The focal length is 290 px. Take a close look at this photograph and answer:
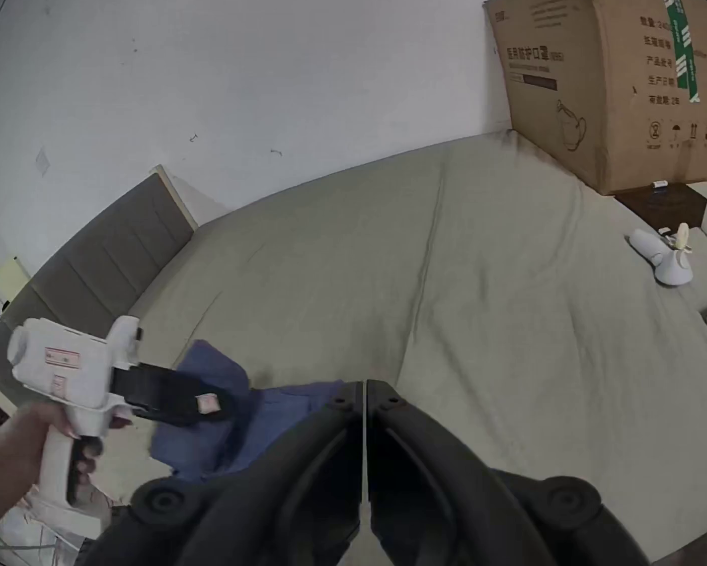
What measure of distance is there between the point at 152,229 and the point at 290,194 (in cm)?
64.2

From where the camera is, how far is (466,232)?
0.500 metres

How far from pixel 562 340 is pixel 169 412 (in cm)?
43.6

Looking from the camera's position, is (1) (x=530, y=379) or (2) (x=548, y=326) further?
(2) (x=548, y=326)

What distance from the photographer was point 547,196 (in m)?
0.491

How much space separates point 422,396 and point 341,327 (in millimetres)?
174

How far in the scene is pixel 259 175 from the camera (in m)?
1.130

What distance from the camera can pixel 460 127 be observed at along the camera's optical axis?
0.916 meters

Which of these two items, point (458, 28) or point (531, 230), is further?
point (458, 28)

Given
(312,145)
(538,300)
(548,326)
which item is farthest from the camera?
(312,145)

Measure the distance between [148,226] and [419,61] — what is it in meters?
1.258

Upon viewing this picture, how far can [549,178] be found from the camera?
53.7 centimetres

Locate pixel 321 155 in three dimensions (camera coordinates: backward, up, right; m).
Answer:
(-1.054, 0.504, -0.128)

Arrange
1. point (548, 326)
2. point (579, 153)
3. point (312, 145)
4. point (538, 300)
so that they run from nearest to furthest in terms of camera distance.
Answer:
1. point (548, 326)
2. point (538, 300)
3. point (579, 153)
4. point (312, 145)

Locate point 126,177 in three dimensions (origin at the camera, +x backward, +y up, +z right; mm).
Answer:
(-1151, 548, -1235)

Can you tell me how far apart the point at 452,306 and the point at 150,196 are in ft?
4.278

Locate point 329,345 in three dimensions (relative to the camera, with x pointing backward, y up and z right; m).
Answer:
(-0.418, -0.093, -0.036)

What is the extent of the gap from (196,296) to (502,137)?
1090mm

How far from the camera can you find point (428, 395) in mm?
306

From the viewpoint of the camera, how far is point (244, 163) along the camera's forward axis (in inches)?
43.15

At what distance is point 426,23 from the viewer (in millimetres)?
676

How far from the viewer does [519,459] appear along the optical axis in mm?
215
